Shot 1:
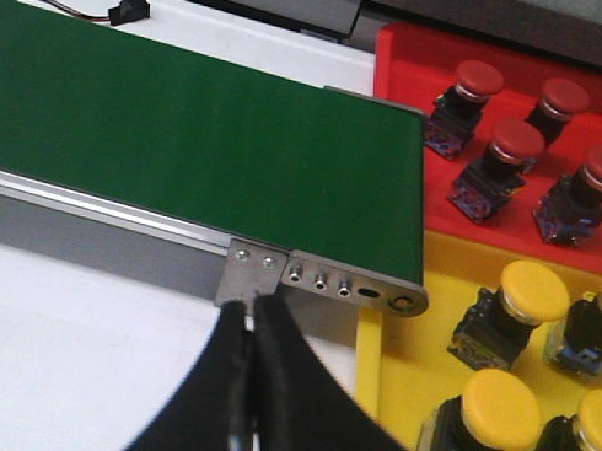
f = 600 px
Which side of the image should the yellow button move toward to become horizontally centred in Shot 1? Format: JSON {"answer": "left"}
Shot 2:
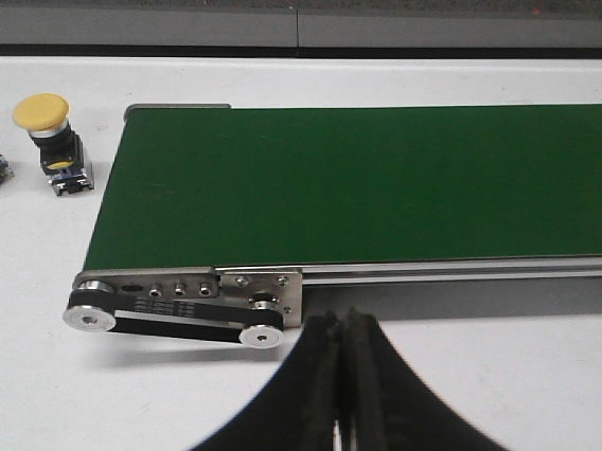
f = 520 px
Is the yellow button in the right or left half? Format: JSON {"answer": "left"}
